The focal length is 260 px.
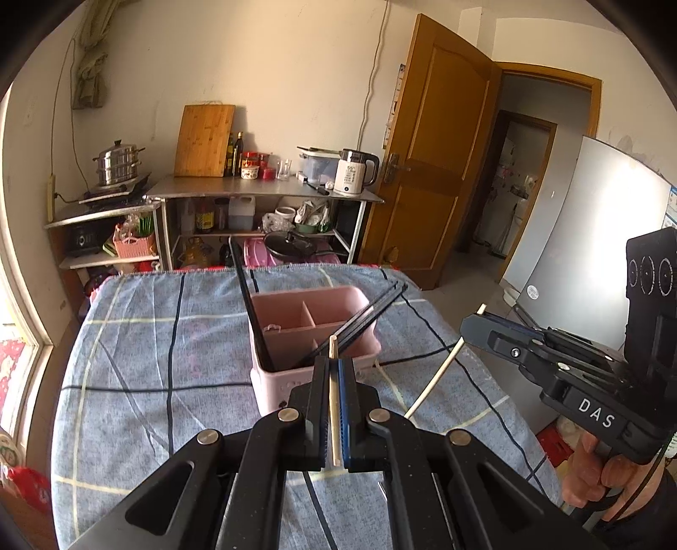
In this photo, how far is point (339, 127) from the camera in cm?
138.3

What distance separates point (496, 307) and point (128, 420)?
2607 millimetres

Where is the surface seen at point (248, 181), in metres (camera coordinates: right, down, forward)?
(-0.462, -0.610, 1.230)

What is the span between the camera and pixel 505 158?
8.384 ft

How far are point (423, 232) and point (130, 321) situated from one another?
5.592ft

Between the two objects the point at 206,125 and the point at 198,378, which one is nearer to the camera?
the point at 198,378

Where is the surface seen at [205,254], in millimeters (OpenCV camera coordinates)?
(-806, -263, 1466)

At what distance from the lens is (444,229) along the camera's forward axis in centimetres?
171.9

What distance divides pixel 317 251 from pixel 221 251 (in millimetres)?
623

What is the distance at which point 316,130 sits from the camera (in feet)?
4.451

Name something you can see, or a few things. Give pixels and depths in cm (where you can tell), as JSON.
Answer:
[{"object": "blue checked tablecloth", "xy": [148, 339], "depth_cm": 35.3}, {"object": "white chopstick", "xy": [334, 406]}, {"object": "pink utensil holder", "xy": [309, 334], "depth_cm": 29.7}, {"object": "table stand steel shelves", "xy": [262, 191], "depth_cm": 111.0}, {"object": "wooden door", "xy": [436, 148], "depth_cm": 130.0}]

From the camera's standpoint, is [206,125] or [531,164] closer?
[206,125]

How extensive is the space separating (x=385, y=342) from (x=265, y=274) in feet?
0.978

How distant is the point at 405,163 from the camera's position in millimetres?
1310

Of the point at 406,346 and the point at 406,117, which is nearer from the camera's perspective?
the point at 406,346

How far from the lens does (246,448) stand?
0.205 ft

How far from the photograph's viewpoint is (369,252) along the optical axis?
1626mm

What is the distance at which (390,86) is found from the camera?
1.282 m
